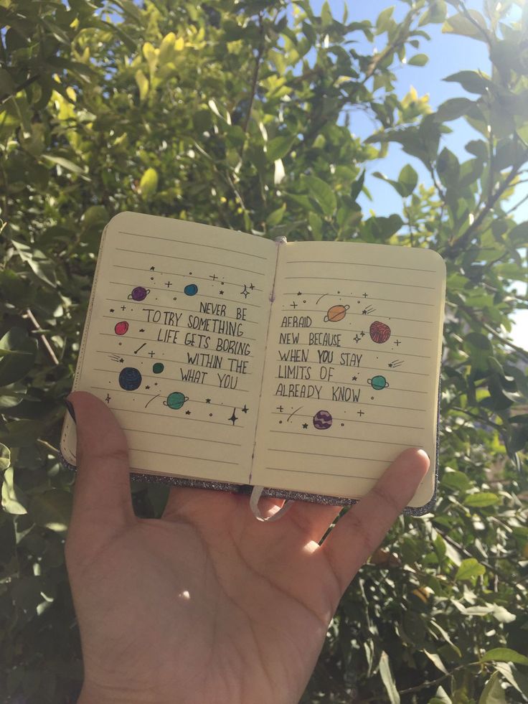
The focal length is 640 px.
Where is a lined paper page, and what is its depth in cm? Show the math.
Pixel: (178, 344)
Edge pixels: (173, 221), (184, 475)
Size in the image = sqrt((184 - 173)^2 + (475 - 221)^2) = 254 px
Actual size ≈ 12.2 cm
Distance = focal length * actual size / size in the image = 640 * 12.2 / 254 = 30.7 cm
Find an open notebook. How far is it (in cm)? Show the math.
Pixel: (265, 356)
Edge pixels: (87, 327), (437, 385)
Size in the image = sqrt((437 - 87)^2 + (385 - 327)^2) = 355 px
Actual size ≈ 17.1 cm
Distance = focal length * actual size / size in the image = 640 * 17.1 / 355 = 30.8 cm
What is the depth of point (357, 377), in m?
0.308
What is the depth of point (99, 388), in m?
0.303
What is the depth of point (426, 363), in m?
0.310
